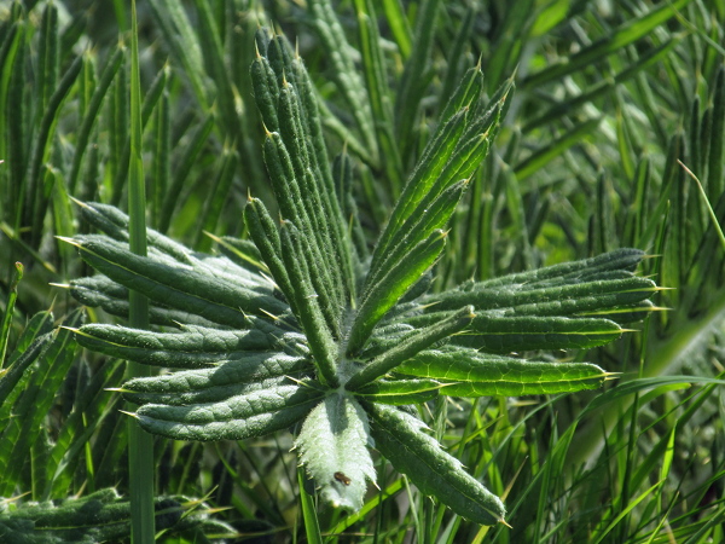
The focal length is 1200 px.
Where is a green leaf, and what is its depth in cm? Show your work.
Pixel: (178, 343)
Opposite edges: (76, 339), (301, 341)
Size in pixels = sqrt((301 - 76)**2 + (341 - 339)**2) = 225 px
Physical size ~ 9.4 cm
Distance from the camera = focal length * physical size / size in pixels = 1200 * 9.4 / 225 = 50.1 cm
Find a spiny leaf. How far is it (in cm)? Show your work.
Pixel: (499, 374)
Opposite edges: (395, 369), (603, 381)
Size in pixels = sqrt((603 - 395)**2 + (381 - 369)**2) = 208 px
Physical size ~ 8.7 cm
Distance from the camera = focal length * physical size / size in pixels = 1200 * 8.7 / 208 = 50.2 cm
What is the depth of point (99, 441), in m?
0.623
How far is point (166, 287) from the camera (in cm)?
52.1
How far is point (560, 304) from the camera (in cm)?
52.5
